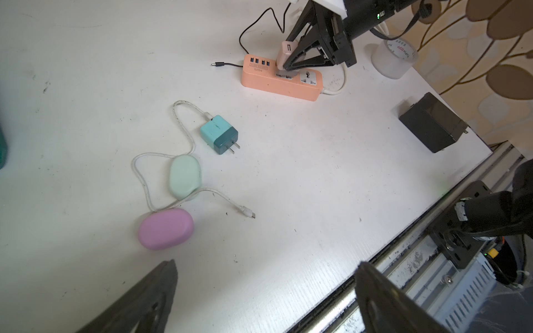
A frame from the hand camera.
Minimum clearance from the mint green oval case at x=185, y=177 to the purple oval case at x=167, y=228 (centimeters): 1.4 cm
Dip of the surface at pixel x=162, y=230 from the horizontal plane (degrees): 3°
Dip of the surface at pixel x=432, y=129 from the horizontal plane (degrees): 87°
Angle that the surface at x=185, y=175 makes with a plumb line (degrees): 88°
